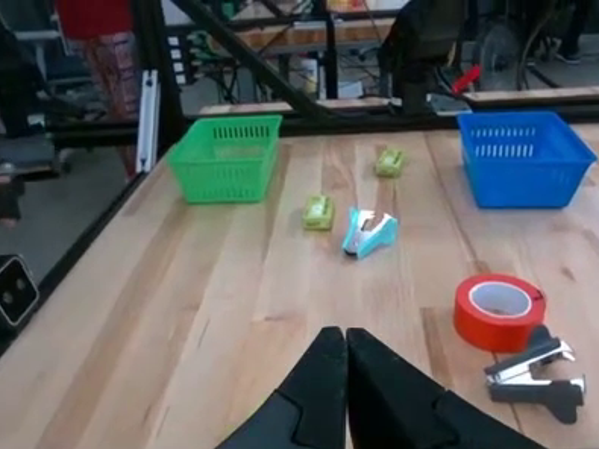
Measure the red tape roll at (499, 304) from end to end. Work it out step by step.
Real size ≈ 5.9 cm
Endpoints: (454, 313), (543, 313)
Size in pixels = 543 − 454 = 89 px
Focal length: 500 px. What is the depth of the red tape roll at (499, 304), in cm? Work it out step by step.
Distance = focal length × real size / size in pixels = 500 × 5.9 / 89 = 33.1 cm
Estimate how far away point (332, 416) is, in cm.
6.7
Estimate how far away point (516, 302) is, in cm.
34.9
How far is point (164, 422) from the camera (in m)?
0.31
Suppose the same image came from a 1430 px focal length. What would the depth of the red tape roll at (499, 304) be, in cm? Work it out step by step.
Distance = focal length × real size / size in pixels = 1430 × 5.9 / 89 = 94.8 cm
